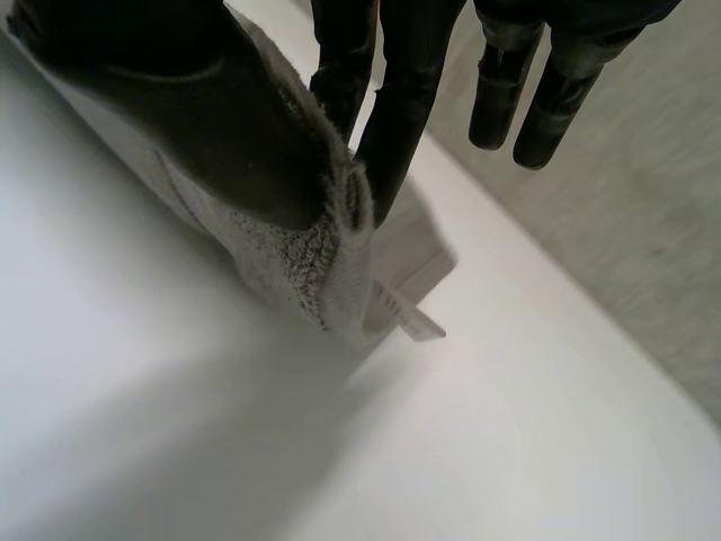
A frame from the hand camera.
depth reading for pixel [436, 141]:
73.1 cm
camera-to-pixel [635, 265] distance:
60.3 cm
pixel [436, 141] to pixel [525, 220] straight line:
19.3 cm
nearest to cam (pixel [686, 209]|pixel [525, 220]):
Pixel [686, 209]
